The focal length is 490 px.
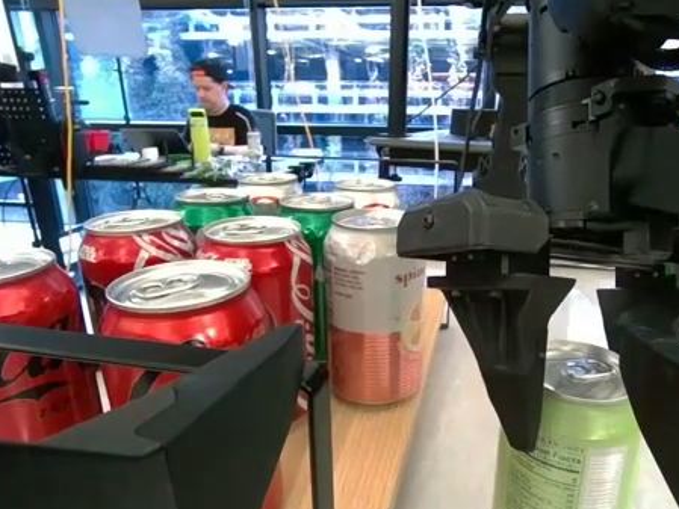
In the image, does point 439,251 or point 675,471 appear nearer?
point 675,471

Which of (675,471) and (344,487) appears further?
(344,487)

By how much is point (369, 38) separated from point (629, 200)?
3.148m

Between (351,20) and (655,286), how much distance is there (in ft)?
10.404

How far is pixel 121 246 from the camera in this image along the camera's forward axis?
29.9 cm

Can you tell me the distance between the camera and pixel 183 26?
10.813 feet

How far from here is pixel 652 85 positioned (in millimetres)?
182

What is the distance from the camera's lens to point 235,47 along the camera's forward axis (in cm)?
327.4

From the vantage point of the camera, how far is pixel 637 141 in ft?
0.587

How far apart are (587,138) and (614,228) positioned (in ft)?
0.130

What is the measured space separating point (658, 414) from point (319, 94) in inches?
129.81

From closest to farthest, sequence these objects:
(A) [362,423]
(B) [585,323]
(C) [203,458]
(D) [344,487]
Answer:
(C) [203,458]
(D) [344,487]
(A) [362,423]
(B) [585,323]

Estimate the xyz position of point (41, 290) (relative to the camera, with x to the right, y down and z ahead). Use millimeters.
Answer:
(-128, 16, 229)

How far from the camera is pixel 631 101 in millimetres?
185

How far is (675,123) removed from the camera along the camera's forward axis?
0.190 m

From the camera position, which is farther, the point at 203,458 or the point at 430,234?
the point at 430,234

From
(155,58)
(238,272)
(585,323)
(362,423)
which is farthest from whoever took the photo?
(155,58)

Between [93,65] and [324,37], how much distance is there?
1585 millimetres

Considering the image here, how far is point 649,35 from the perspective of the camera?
17.1cm

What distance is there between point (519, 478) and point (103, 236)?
26.1cm

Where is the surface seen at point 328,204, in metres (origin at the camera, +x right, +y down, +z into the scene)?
(-0.006, -0.035, 0.353)

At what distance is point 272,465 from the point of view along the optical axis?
93 millimetres

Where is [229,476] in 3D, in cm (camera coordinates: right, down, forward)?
(-1.7, 3.4, 7.7)
